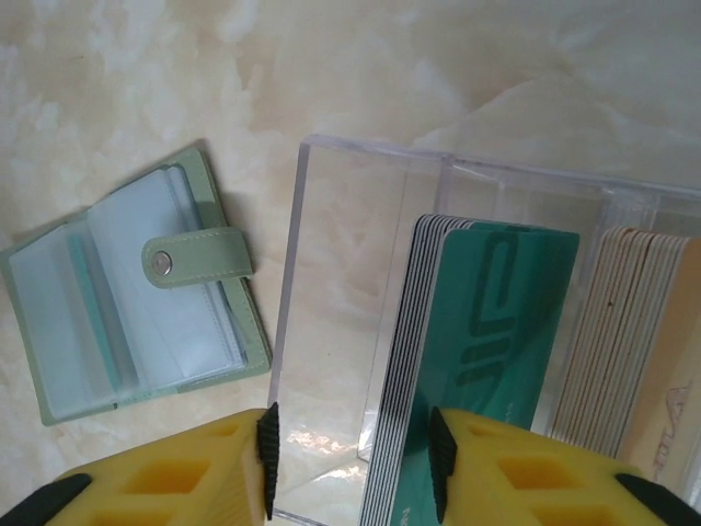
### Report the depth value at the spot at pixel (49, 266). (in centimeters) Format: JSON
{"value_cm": 22.7}

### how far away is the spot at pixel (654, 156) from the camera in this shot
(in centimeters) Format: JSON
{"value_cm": 12.6}

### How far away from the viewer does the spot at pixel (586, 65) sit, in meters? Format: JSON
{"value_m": 0.131}

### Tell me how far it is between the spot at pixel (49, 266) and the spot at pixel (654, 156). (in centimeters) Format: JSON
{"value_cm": 27.2}

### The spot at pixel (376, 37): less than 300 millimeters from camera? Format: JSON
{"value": true}

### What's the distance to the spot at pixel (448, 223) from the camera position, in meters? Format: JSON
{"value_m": 0.078}

